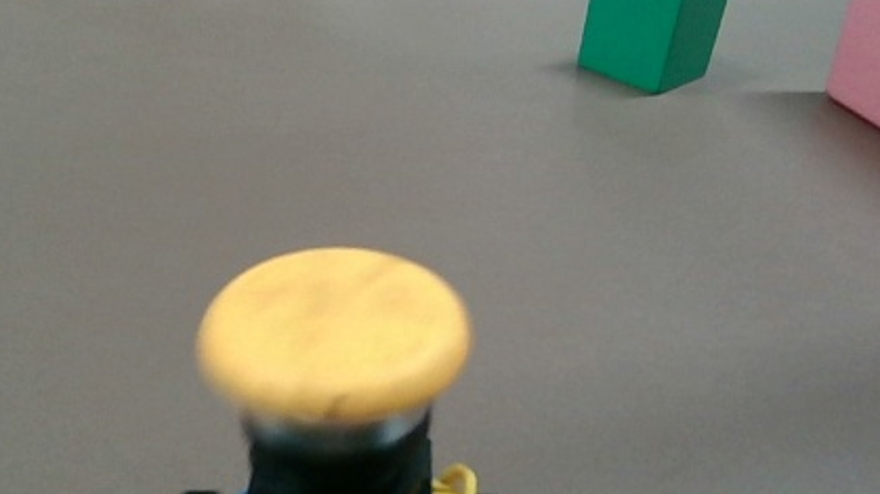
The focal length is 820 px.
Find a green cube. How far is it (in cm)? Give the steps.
Position in the image: (656, 9)
Edge pixels: (588, 6), (714, 41)
Span in the image = sqrt((714 - 588)**2 + (41 - 6)**2) = 131 px
Physical span ~ 6.4 cm
Distance = focal length * physical span / span in the image = 820 * 6.4 / 131 = 40.1 cm
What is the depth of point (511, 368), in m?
0.218
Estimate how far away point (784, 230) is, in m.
0.291
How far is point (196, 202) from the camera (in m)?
0.279
